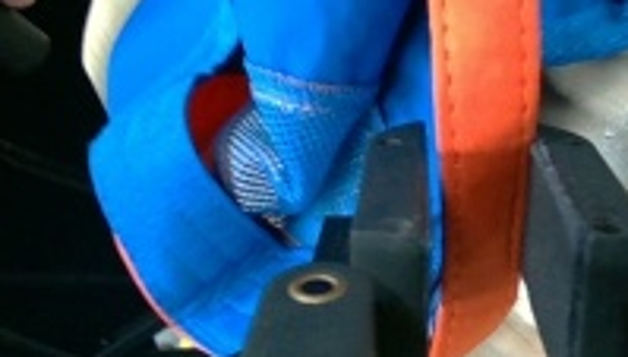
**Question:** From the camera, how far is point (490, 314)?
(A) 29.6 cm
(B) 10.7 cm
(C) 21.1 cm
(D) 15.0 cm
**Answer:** (B) 10.7 cm

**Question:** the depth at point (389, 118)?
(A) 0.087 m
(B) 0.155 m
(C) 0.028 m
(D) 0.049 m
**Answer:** (B) 0.155 m

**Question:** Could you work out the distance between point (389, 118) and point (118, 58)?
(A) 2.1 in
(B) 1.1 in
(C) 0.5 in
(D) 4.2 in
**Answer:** (D) 4.2 in

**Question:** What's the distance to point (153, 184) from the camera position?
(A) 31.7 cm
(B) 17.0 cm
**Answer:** (B) 17.0 cm

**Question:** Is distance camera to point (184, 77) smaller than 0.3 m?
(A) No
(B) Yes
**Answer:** (B) Yes

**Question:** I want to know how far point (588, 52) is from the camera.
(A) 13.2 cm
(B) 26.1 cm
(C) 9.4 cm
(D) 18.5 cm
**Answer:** (C) 9.4 cm

